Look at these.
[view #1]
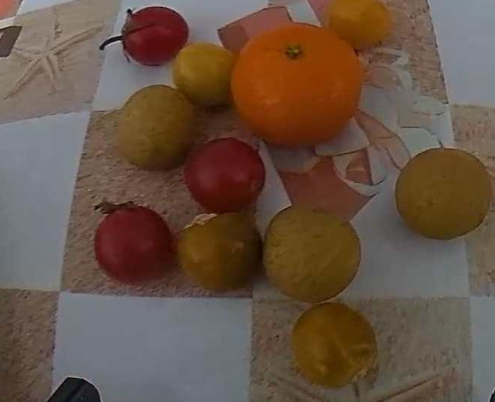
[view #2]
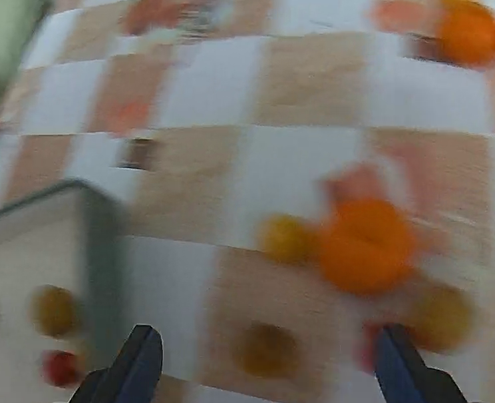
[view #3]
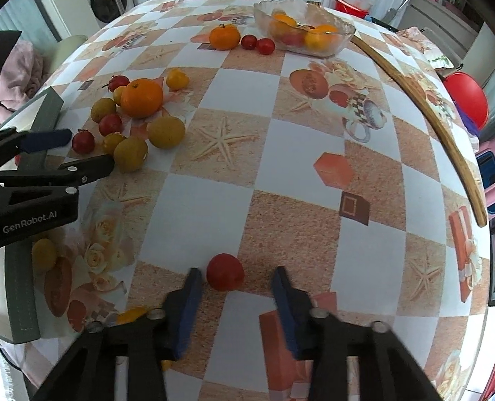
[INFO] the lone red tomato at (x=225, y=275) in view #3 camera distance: 10.7 cm
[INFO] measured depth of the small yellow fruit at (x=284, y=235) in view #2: 17.7 cm
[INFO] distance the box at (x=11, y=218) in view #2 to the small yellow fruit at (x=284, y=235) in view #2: 16.0 cm
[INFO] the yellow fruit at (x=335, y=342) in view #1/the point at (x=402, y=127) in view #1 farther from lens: the point at (x=402, y=127) in view #1
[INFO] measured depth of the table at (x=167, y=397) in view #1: 12.3 cm
